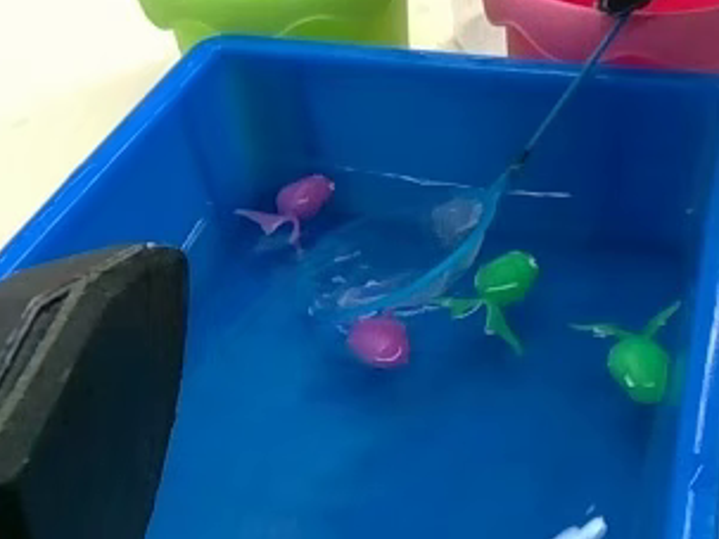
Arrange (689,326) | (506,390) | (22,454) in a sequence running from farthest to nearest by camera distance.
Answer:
(506,390) > (689,326) > (22,454)

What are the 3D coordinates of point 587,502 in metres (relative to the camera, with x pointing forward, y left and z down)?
(0.236, -0.059, 0.060)

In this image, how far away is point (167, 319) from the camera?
91 millimetres

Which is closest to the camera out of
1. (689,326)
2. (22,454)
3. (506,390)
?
(22,454)

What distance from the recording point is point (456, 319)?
0.297 m

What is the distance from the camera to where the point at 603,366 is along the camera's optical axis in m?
0.271

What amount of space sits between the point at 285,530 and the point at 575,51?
164mm

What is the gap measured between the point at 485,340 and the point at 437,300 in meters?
0.024

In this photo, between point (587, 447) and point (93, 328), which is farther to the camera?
point (587, 447)

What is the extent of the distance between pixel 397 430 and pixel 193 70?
139mm

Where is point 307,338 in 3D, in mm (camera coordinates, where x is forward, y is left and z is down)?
(305, 17, 23)

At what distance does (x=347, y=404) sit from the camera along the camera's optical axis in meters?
0.279

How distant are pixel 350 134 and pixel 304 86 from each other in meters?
0.022

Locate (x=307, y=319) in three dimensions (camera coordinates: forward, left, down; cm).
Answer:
(31.2, 1.7, 1.7)

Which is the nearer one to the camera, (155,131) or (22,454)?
(22,454)

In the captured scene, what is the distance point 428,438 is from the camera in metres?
0.263

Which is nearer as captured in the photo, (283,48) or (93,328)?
(93,328)

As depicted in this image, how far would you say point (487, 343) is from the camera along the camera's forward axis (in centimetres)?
28.7

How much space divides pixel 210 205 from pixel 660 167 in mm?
152

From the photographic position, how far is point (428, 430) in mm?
265

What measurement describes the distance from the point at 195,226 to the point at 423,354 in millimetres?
93

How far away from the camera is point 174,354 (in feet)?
0.312

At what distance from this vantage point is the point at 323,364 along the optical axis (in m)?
0.293
